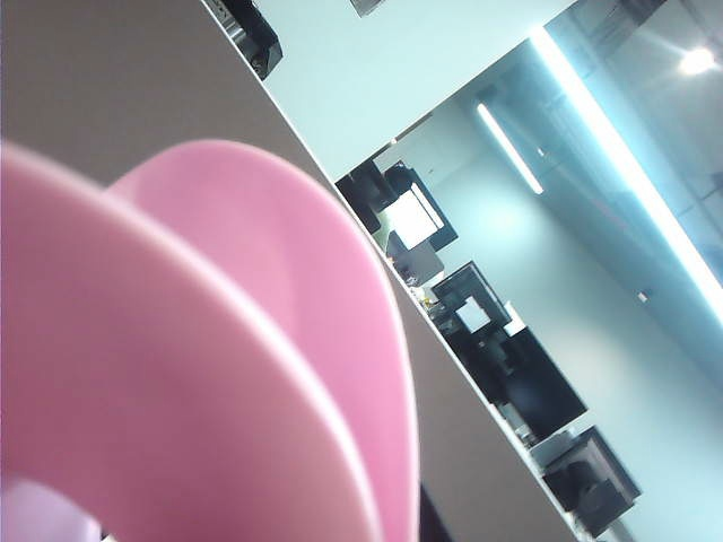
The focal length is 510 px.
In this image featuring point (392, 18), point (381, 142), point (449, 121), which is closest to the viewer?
point (392, 18)

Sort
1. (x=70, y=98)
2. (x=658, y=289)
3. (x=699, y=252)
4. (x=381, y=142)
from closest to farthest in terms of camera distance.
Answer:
(x=70, y=98) < (x=381, y=142) < (x=699, y=252) < (x=658, y=289)

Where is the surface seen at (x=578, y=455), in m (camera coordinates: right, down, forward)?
(1.424, 1.258, 3.486)

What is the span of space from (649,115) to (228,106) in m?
3.099

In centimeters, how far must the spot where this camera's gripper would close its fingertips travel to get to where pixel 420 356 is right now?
42.3

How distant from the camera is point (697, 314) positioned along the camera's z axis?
3971 millimetres

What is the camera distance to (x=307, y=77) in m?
1.869

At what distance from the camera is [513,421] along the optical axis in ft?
11.437

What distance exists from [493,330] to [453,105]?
2.415 metres

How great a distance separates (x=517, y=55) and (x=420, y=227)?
64.42 inches

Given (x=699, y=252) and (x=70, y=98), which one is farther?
(x=699, y=252)

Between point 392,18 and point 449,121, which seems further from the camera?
point 449,121

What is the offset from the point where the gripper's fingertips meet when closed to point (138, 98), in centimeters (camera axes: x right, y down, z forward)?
(-21.9, -20.7, 41.8)

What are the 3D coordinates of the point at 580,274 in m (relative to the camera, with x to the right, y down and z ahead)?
(1.904, 0.050, 4.626)

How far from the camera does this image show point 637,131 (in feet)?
10.212

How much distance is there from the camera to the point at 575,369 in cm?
446.0

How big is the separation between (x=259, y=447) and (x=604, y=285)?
16.352 ft

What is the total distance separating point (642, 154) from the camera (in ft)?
10.559

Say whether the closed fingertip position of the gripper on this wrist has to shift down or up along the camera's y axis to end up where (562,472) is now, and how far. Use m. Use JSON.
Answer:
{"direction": "down", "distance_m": 1.324}

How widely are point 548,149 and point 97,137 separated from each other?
432.2 cm

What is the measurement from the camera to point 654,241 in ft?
12.624

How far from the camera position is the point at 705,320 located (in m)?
3.928

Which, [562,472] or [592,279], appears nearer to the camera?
[562,472]

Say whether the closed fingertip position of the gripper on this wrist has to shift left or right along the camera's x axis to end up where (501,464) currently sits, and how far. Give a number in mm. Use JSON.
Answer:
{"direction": "right", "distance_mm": 142}

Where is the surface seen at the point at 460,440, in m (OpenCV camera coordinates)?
(0.093, 0.173, 0.519)

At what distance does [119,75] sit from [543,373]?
337.6 cm

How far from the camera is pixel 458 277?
11.562 ft
